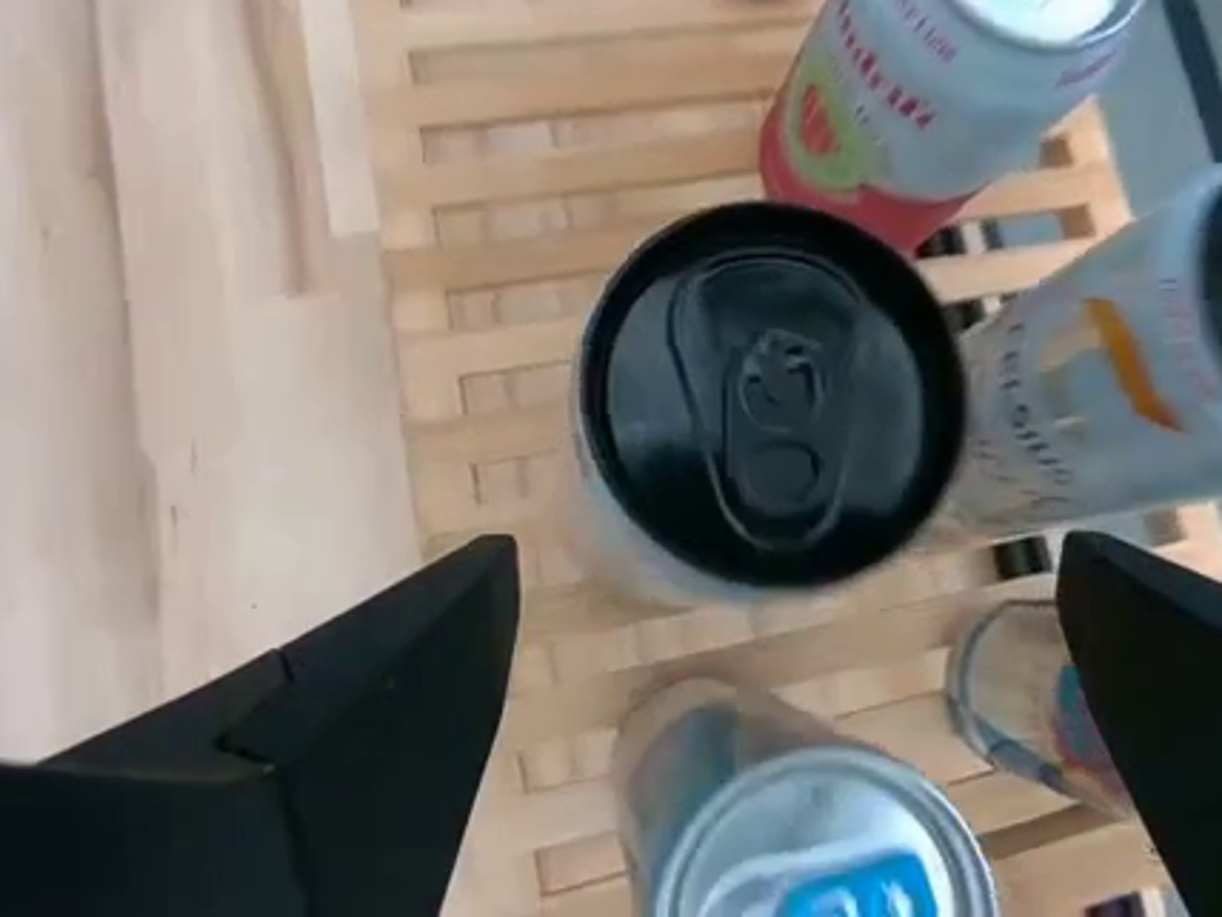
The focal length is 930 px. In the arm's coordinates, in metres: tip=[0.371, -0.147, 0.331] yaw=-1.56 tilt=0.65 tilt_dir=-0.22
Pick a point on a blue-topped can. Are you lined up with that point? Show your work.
Blue-topped can: pixel (792, 847)
Spot straight below the gripper: (778, 574)
Gap right in the image ≈ 0.008 m
Gap up in the image ≈ -0.037 m
Image right, in the arm's axes = (cos(yaw), sin(yaw)) = (cos(-1.56), sin(-1.56)) = (0.011, -1.000)
Image up, in the arm's axes = (-sin(yaw), cos(yaw)) = (1.000, 0.011)
Move = gap right × image right + gap up × image up = 0.008 × (0.011, -1.000) + (-0.037) × (1.000, 0.011) = (-0.037, -0.008) m
Target = tip + move = (0.371, -0.147) + (-0.037, -0.008) = (0.334, -0.155) m
Distance to move = √((-0.037)² + (-0.008)²) = 0.038 m
Lined up (within 0.02 m)? 0.038 ≥ 0.02, so no
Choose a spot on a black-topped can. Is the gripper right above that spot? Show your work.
Black-topped can: pixel (775, 432)
Spot straight below the gripper: (778, 574)
Gap right in the image ≈ -0.001 m
Gap up in the image ≈ 0.019 m
Image right, in the arm's axes = (cos(yaw), sin(yaw)) = (cos(-1.56), sin(-1.56)) = (0.011, -1.000)
Image up, in the arm's axes = (-sin(yaw), cos(yaw)) = (1.000, 0.011)
Move = gap right × image right + gap up × image up = -0.001 × (0.011, -1.000) + 0.019 × (1.000, 0.011) = (0.019, 0.001) m
Target = tip + move = (0.371, -0.147) + (0.019, 0.001) = (0.390, -0.146) m
Distance to move = √(0.019² + 0.001²) = 0.019 m
Lined up (within 0.02 m)? 0.019 < 0.02, so yes
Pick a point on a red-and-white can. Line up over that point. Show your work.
Red-and-white can: pixel (975, 12)
Spot straight below the gripper: (778, 574)
Gap right in the image ≈ 0.050 m
Gap up in the image ≈ 0.116 m
Image right, in the arm's axes = (cos(yaw), sin(yaw)) = (cos(-1.56), sin(-1.56)) = (0.011, -1.000)
Image up, in the arm's axes = (-sin(yaw), cos(yaw)) = (1.000, 0.011)
Move = gap right × image right + gap up × image up = 0.050 × (0.011, -1.000) + 0.116 × (1.000, 0.011) = (0.117, -0.049) m
Target = tip + move = (0.371, -0.147) + (0.117, -0.049) = (0.488, -0.196) m
Distance to move = √(0.117² + (-0.049)²) = 0.127 m
Lined up before the move (within 0.02 m)? 0.127 ≥ 0.02, so no
